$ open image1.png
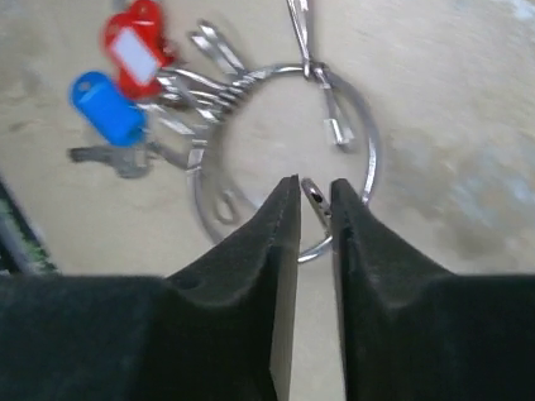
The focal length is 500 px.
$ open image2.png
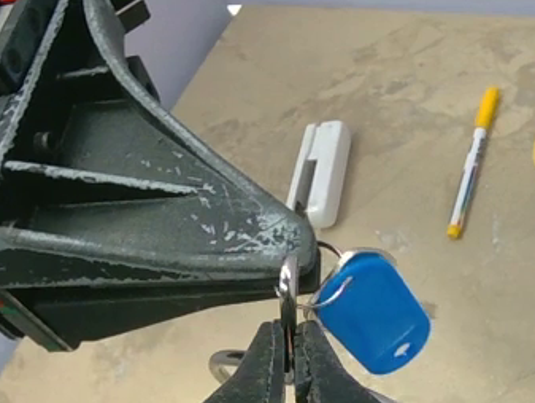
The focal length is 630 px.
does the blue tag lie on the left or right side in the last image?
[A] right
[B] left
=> [A]
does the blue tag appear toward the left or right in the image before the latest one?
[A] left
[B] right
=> [A]
